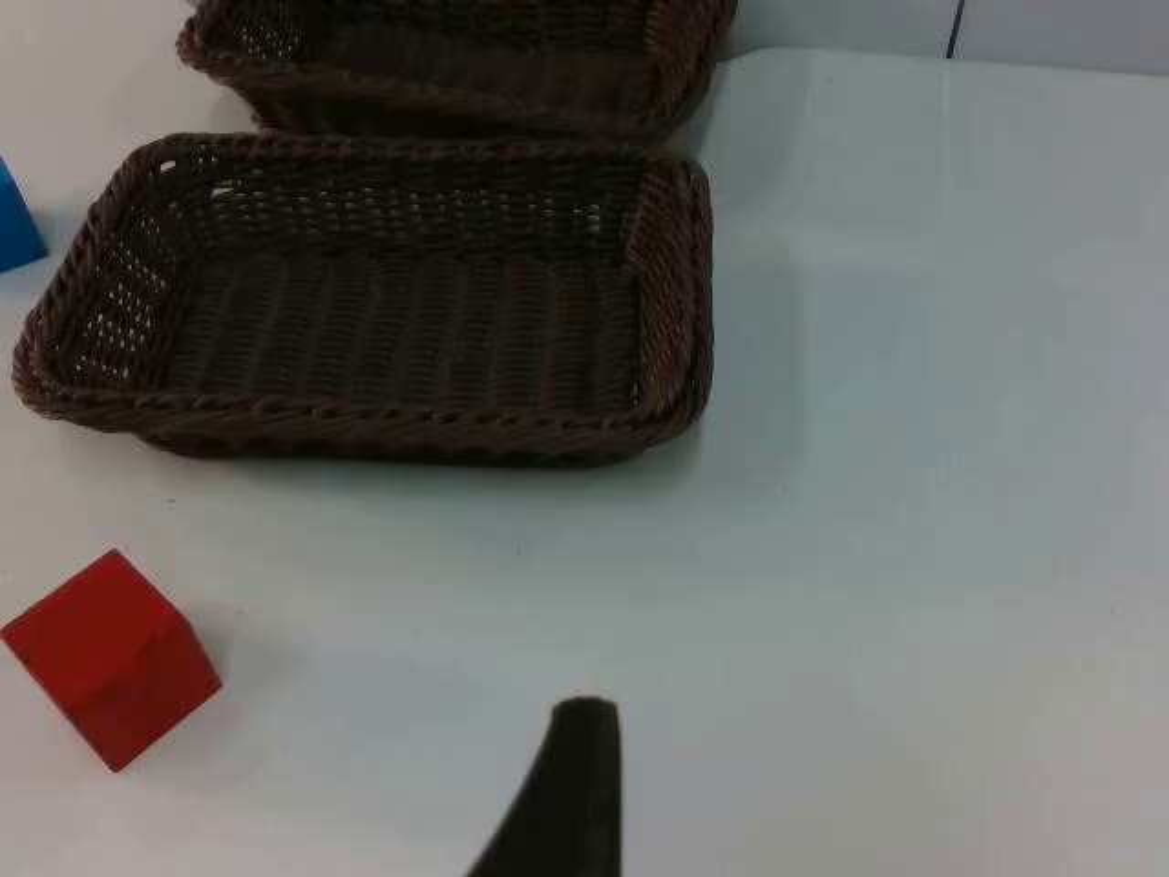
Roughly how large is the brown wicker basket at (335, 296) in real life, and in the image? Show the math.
True span: about 29.3 cm
Opposite edges: (46, 292), (709, 305)
Apparent span = sqrt((709 - 46)^2 + (305 - 292)^2) = 663 px
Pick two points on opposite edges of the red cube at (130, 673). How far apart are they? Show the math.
True span: about 6.6 cm
Opposite edges: (61, 588), (173, 725)
Apparent span = sqrt((173 - 61)^2 + (725 - 588)^2) = 177 px
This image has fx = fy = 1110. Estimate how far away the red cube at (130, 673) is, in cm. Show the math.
Distance = focal length * true span / apparent span = 1110 * 6.6 / 177 = 41.4 cm
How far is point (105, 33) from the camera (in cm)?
76.3
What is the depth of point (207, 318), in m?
0.56
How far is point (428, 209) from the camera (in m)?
0.57
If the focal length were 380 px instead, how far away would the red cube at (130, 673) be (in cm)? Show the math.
Distance = focal length * true span / apparent span = 380 * 6.6 / 177 = 14.2 cm
